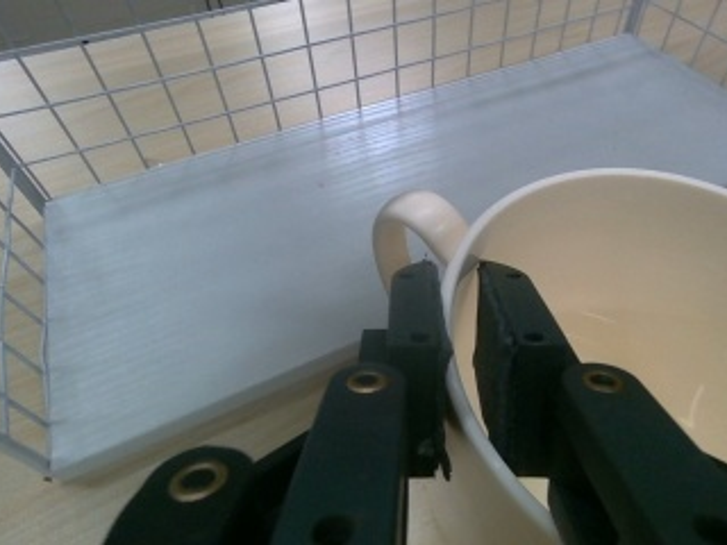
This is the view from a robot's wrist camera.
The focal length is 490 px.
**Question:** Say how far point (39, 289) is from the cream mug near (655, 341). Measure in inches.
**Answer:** roughly 10.5 inches

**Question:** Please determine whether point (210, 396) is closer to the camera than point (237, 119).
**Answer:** yes

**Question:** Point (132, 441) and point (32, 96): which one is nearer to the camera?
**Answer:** point (132, 441)

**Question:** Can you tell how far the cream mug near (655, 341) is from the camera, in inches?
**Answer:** roughly 6.6 inches

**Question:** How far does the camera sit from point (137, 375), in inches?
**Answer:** roughly 7.8 inches

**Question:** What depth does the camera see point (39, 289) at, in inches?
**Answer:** roughly 9.6 inches

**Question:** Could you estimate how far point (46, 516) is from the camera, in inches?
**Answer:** roughly 7.2 inches

